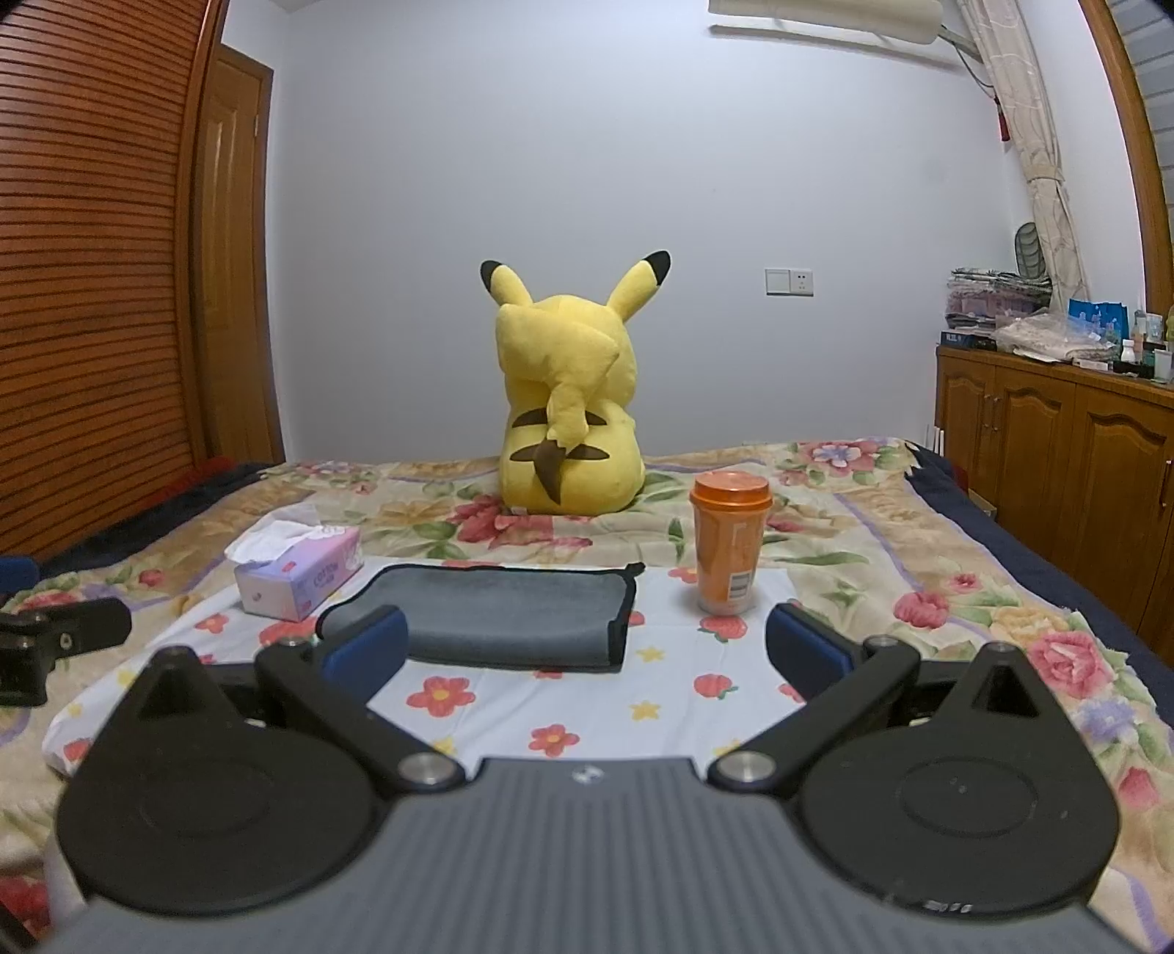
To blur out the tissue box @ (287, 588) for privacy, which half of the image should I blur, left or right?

Left.

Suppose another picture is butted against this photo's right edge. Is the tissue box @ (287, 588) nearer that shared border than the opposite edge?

No.

